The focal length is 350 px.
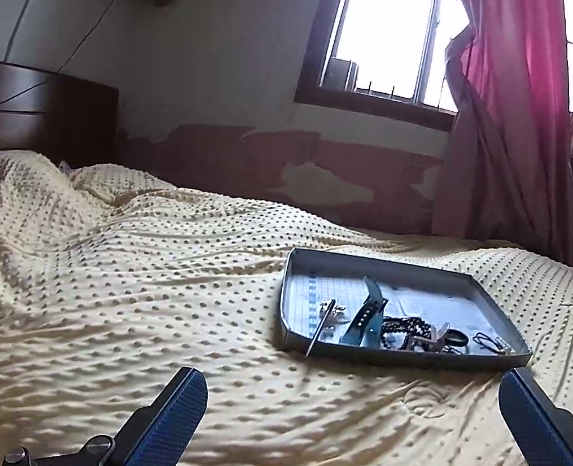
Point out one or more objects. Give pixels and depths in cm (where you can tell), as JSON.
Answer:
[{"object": "teal watch strap", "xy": [369, 312], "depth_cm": 38.7}, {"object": "grey tray", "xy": [467, 281], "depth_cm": 59.1}, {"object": "thin metal pin", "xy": [322, 320]}]

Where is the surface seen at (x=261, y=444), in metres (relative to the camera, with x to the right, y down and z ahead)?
(-0.025, 0.157, 0.228)

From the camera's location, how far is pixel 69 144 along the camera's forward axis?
3.919 feet

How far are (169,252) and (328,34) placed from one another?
1.184 m

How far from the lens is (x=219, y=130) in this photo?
144.1 cm

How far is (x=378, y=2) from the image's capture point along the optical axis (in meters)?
1.322

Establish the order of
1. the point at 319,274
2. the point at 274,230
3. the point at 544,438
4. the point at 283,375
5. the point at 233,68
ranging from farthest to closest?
1. the point at 233,68
2. the point at 274,230
3. the point at 319,274
4. the point at 283,375
5. the point at 544,438

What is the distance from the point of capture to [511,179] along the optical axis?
1.144 meters

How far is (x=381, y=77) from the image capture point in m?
1.393

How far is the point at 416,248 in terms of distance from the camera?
1.073 metres

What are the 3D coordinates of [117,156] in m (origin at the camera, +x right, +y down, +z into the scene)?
(-0.849, -0.390, 1.557)

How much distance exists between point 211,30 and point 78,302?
4.732 feet

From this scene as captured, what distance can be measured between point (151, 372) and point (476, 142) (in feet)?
4.369

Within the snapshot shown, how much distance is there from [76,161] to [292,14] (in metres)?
1.085

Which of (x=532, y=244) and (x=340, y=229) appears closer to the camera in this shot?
(x=340, y=229)

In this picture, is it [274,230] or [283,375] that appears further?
[274,230]

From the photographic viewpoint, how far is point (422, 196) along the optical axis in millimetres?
1306

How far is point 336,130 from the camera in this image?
1344 mm
